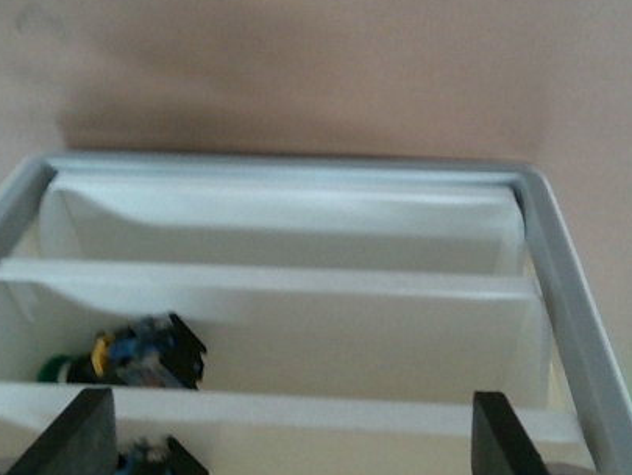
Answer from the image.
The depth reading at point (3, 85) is 322 mm.
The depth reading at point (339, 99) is 309 mm.
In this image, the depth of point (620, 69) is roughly 283 mm.
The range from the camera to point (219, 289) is 279 mm.
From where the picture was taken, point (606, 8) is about 263 mm away.
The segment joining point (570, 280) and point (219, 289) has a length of 156 mm.
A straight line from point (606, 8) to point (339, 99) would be 132 mm long.
